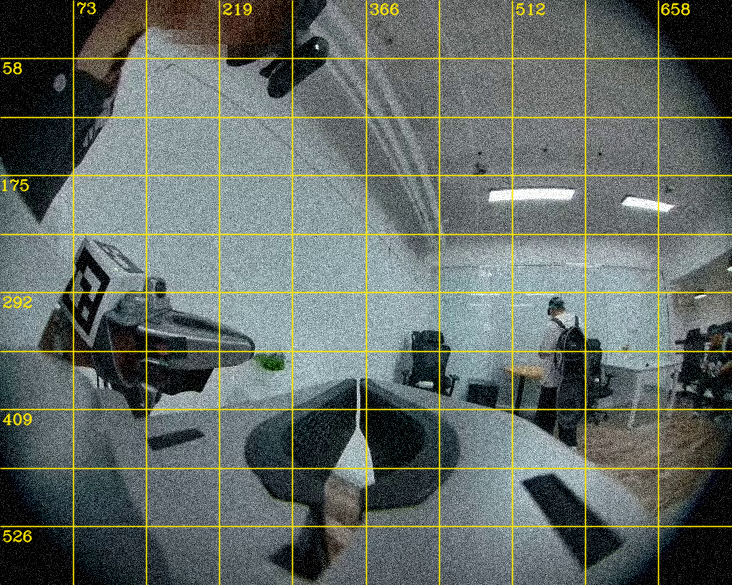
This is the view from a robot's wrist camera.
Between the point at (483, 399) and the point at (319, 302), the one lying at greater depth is the point at (483, 399).
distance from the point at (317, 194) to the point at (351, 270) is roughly 0.65 metres
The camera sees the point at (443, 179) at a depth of 2.25 metres.
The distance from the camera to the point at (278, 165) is 0.82 metres.
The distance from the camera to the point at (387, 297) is 2.03 metres.
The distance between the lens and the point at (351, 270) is 1.45 metres.
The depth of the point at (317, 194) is 1.10 metres.
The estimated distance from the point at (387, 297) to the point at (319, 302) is 1.06 metres.
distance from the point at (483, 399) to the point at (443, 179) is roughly 3.18 metres
